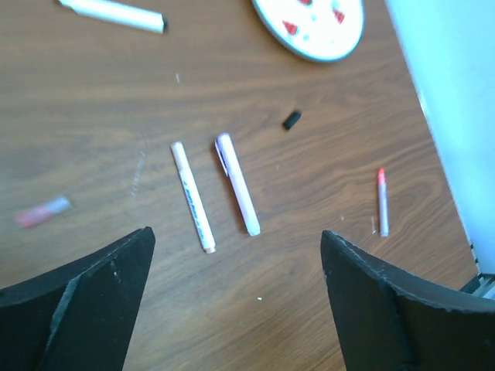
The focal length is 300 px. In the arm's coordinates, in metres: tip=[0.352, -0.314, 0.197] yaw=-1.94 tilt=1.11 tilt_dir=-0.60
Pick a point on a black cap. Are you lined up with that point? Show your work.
Black cap: at (291, 119)
Where the gripper would land if lowered vertically: (165, 245)
Offset right in the image ≈ 0.152 m
Offset up in the image ≈ 0.167 m
Image right, in the arm's axes = (cos(yaw), sin(yaw)) = (cos(-1.94), sin(-1.94)) = (-0.361, -0.933)
Image up, in the arm's axes = (-sin(yaw), cos(yaw)) = (0.933, -0.361)
Move = offset right × image right + offset up × image up = 0.152 × (-0.361, -0.933) + 0.167 × (0.933, -0.361) = (0.101, -0.202) m
New position = tip + move = (0.352, -0.314) + (0.101, -0.202) = (0.453, -0.516) m
Distance to move = √(0.101² + (-0.202)²) = 0.226 m
Lined up (within 0.02 m)? 0.226 ≥ 0.02, so no
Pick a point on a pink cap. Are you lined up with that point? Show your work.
Pink cap: at (42, 212)
Where the gripper would land if lowered vertically: (165, 245)
Offset right in the image ≈ -0.108 m
Offset up in the image ≈ 0.026 m
Image right, in the arm's axes = (cos(yaw), sin(yaw)) = (cos(-1.94), sin(-1.94)) = (-0.361, -0.933)
Image up, in the arm's axes = (-sin(yaw), cos(yaw)) = (0.933, -0.361)
Move = offset right × image right + offset up × image up = -0.108 × (-0.361, -0.933) + 0.026 × (0.933, -0.361) = (0.063, 0.091) m
New position = tip + move = (0.352, -0.314) + (0.063, 0.091) = (0.415, -0.223) m
Distance to move = √(0.063² + 0.091²) = 0.111 m
Lined up (within 0.02 m)? 0.111 ≥ 0.02, so no
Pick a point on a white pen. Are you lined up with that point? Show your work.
White pen: at (192, 197)
Where the gripper would land if lowered vertically: (165, 245)
Offset right in the image ≈ 0.023 m
Offset up in the image ≈ 0.051 m
Image right, in the arm's axes = (cos(yaw), sin(yaw)) = (cos(-1.94), sin(-1.94)) = (-0.361, -0.933)
Image up, in the arm's axes = (-sin(yaw), cos(yaw)) = (0.933, -0.361)
Move = offset right × image right + offset up × image up = 0.023 × (-0.361, -0.933) + 0.051 × (0.933, -0.361) = (0.039, -0.040) m
New position = tip + move = (0.352, -0.314) + (0.039, -0.040) = (0.391, -0.354) m
Distance to move = √(0.039² + (-0.040)²) = 0.056 m
Lined up (within 0.02 m)? 0.056 ≥ 0.02, so no
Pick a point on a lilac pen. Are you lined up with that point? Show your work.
Lilac pen: at (237, 185)
Where the gripper would land if lowered vertically: (165, 245)
Offset right in the image ≈ 0.072 m
Offset up in the image ≈ 0.067 m
Image right, in the arm's axes = (cos(yaw), sin(yaw)) = (cos(-1.94), sin(-1.94)) = (-0.361, -0.933)
Image up, in the arm's axes = (-sin(yaw), cos(yaw)) = (0.933, -0.361)
Move = offset right × image right + offset up × image up = 0.072 × (-0.361, -0.933) + 0.067 × (0.933, -0.361) = (0.037, -0.091) m
New position = tip + move = (0.352, -0.314) + (0.037, -0.091) = (0.389, -0.405) m
Distance to move = √(0.037² + (-0.091)²) = 0.098 m
Lined up (within 0.02 m)? 0.098 ≥ 0.02, so no
